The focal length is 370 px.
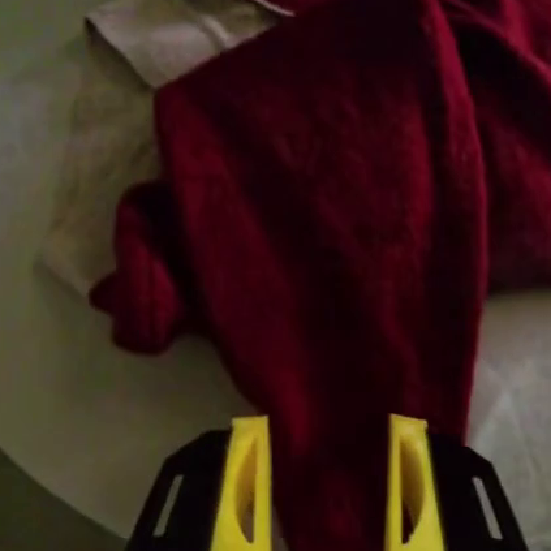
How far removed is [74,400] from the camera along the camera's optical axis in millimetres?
184

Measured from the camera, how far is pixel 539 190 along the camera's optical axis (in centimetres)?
20.0

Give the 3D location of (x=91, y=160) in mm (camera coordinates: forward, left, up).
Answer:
(211, 107, 75)

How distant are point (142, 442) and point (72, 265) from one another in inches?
4.19

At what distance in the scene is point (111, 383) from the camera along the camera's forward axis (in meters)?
0.19

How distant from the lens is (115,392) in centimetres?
18.4

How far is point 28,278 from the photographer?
0.658ft

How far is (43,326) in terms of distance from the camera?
19.4 cm

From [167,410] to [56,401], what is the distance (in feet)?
0.23

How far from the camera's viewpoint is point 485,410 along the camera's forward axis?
186 mm

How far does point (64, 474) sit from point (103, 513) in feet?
0.11

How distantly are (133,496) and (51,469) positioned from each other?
0.06 meters

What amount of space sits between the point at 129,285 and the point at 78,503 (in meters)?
0.14

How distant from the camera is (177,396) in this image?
183mm

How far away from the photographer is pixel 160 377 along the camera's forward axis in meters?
0.18

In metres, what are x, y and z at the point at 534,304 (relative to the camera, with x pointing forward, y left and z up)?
(0.204, -0.166, -0.006)

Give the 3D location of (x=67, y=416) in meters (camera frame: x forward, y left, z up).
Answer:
(0.183, 0.122, -0.069)

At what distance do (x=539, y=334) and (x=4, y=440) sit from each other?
0.35 m
